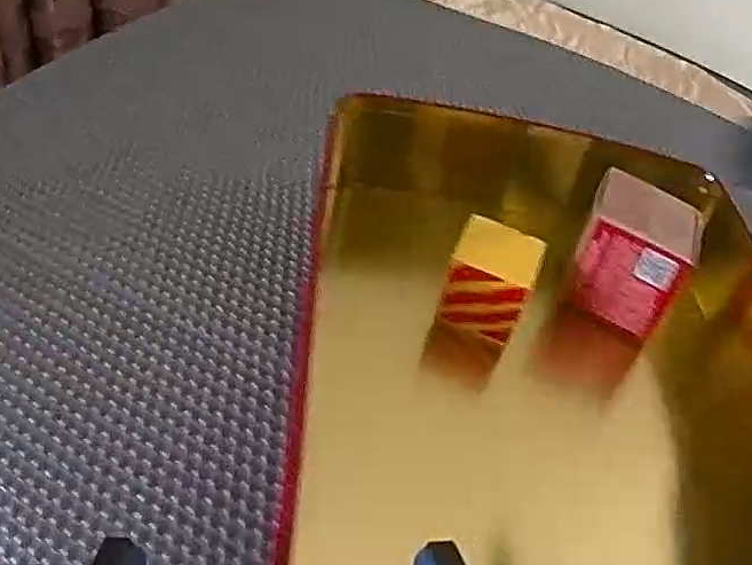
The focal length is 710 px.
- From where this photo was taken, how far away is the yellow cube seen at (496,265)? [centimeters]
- 23.5 centimeters
